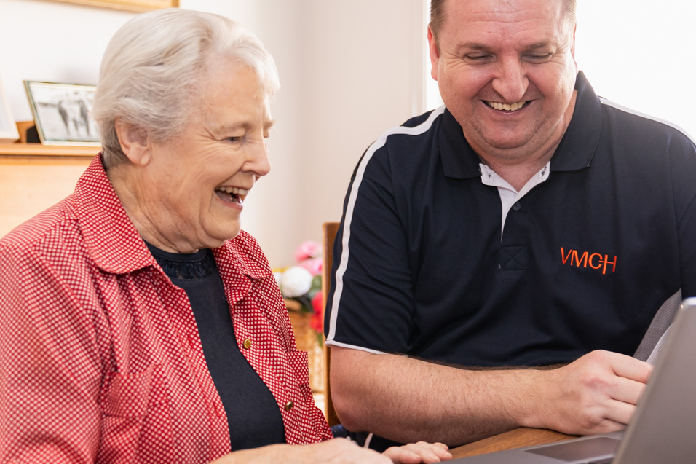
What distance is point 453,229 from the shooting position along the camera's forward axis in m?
1.52

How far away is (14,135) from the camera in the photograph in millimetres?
2287

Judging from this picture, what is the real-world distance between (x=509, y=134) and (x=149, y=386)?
0.74m

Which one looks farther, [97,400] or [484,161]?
[484,161]

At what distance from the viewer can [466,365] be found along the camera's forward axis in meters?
1.50

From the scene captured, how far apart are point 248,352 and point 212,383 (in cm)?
11

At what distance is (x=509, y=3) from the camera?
1.44 metres

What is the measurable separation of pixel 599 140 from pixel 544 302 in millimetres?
310

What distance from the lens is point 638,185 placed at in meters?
1.51

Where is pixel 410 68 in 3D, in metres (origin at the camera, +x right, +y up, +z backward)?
(0.23, 0.60, -3.24)

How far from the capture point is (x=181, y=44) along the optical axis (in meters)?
1.21

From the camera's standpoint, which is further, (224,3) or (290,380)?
(224,3)

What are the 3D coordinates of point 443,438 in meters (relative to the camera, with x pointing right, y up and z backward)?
(0.14, -0.31, -1.33)

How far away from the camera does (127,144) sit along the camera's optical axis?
124cm

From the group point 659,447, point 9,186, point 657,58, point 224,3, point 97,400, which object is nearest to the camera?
point 659,447

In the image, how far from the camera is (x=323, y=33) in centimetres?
350

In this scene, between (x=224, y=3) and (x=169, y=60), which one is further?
(x=224, y=3)

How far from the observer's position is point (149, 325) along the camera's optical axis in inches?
44.2

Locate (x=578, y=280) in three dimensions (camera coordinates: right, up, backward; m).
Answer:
(0.39, -0.08, -1.48)

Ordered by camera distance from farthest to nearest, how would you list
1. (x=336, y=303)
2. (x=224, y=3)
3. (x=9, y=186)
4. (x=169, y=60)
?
(x=224, y=3) > (x=9, y=186) > (x=336, y=303) > (x=169, y=60)

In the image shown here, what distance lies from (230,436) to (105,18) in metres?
2.03

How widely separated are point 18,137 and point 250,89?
1.27 metres

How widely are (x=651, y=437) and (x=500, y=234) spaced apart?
79cm
